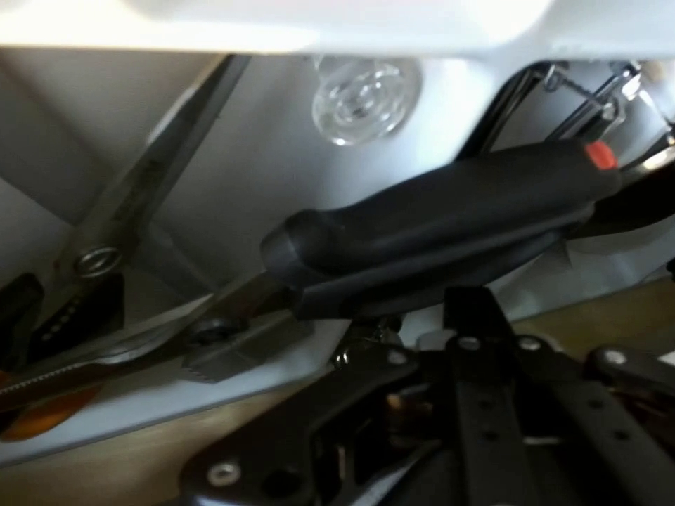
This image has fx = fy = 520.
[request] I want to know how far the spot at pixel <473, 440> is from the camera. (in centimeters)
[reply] 8.2
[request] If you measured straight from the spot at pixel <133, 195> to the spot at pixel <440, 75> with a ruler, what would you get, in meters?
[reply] 0.092
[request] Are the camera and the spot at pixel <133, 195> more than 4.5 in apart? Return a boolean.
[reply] True
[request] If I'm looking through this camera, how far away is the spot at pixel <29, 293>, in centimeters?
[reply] 15.6
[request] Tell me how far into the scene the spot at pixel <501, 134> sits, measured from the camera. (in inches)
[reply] 7.8
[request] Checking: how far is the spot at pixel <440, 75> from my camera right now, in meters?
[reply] 0.144
